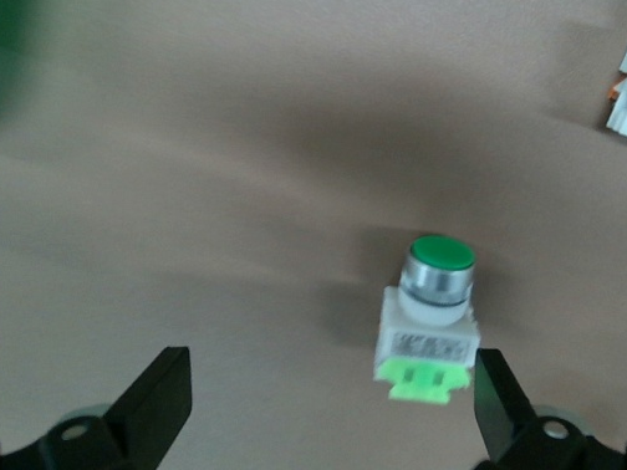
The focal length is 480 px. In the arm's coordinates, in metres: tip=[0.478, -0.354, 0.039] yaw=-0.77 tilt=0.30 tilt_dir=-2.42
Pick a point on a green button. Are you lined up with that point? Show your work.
Green button: at (444, 253)
Where the gripper would land: (343, 280)
Gap right in the image ≈ 0.041 m
Gap up in the image ≈ 0.018 m
Image right, in the arm's axes = (cos(yaw), sin(yaw)) = (cos(-0.77), sin(-0.77)) = (0.718, -0.696)
Image up, in the arm's axes = (-sin(yaw), cos(yaw)) = (0.696, 0.718)
Move = gap right × image right + gap up × image up = 0.041 × (0.718, -0.696) + 0.018 × (0.696, 0.718) = (0.042, -0.016) m
Goal = tip + move = (0.478, -0.354) + (0.042, -0.016) = (0.520, -0.370) m
Length of the move = √(0.042² + (-0.016)²) = 0.045 m
Lined up (within 0.02 m)? 0.045 ≥ 0.02, so no
